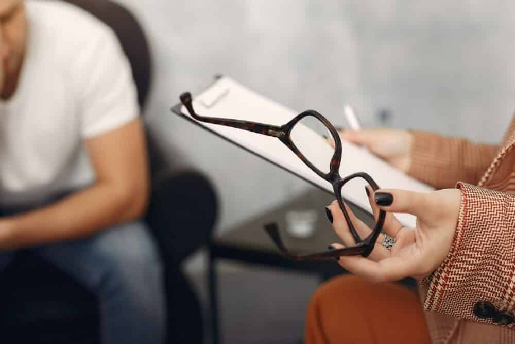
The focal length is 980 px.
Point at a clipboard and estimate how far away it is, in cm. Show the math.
Pixel: (280, 155)
Opposite edges: (177, 95), (431, 190)
Span in pixels = sqrt((431 - 177)**2 + (190 - 95)**2) = 271 px
Actual span ~ 26.8 cm
Depth = focal length * actual span / span in pixels = 980 * 26.8 / 271 = 96.9 cm
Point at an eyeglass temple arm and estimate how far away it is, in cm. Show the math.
Pixel: (232, 121)
Opposite edges: (181, 102), (285, 135)
Span in pixels = sqrt((285 - 181)**2 + (135 - 102)**2) = 109 px
Actual span ~ 9.2 cm
Depth = focal length * actual span / span in pixels = 980 * 9.2 / 109 = 82.7 cm
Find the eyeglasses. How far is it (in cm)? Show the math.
Pixel: (317, 166)
Opposite edges: (187, 92), (374, 244)
Span in pixels = sqrt((374 - 187)**2 + (244 - 92)**2) = 241 px
Actual span ~ 20.4 cm
Depth = focal length * actual span / span in pixels = 980 * 20.4 / 241 = 83.0 cm
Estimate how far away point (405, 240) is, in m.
0.806
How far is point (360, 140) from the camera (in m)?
1.225
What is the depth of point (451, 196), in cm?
78.6
